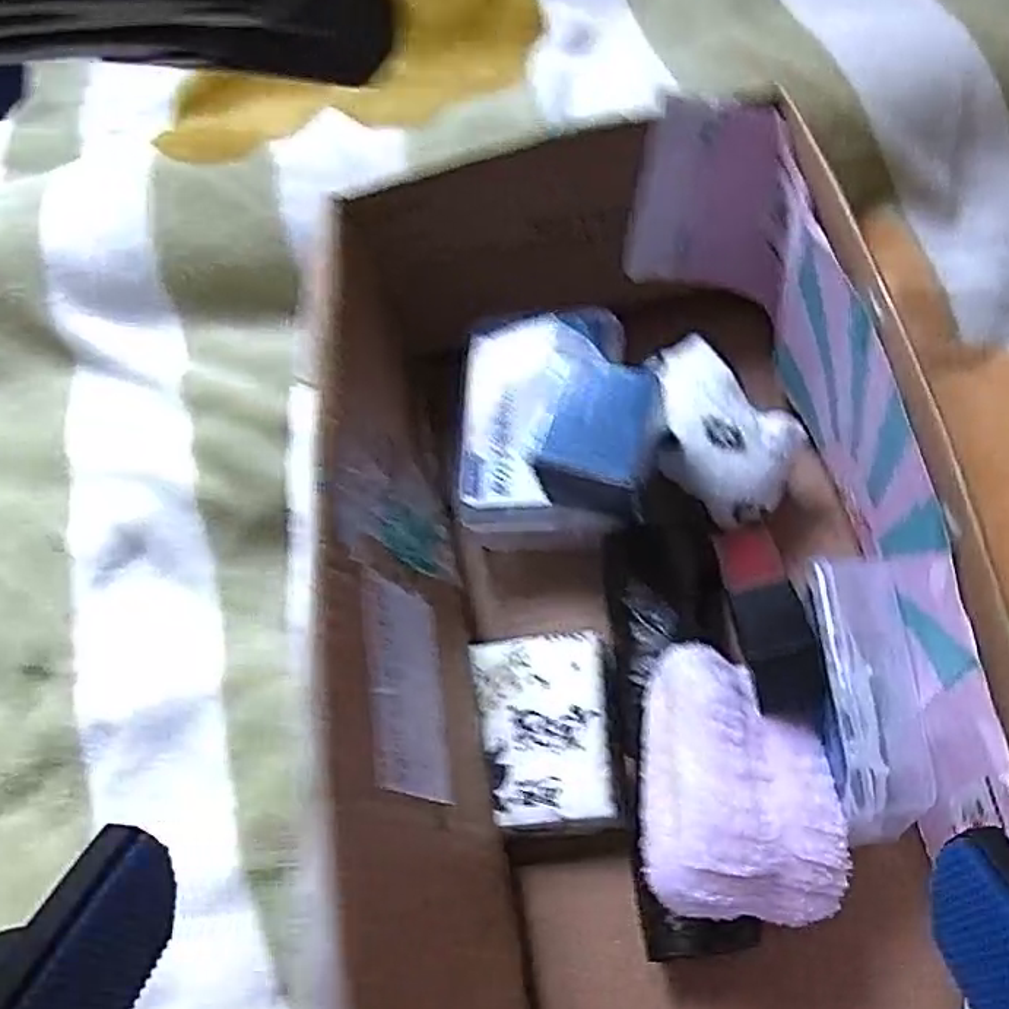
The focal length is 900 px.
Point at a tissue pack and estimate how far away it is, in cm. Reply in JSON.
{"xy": [546, 732], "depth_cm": 28.5}
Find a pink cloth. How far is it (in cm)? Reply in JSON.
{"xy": [735, 796], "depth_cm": 22.2}
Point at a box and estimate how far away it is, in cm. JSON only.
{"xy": [387, 942], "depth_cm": 20.7}
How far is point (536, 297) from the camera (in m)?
0.352
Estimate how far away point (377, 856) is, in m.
0.215
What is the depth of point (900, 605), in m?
0.248
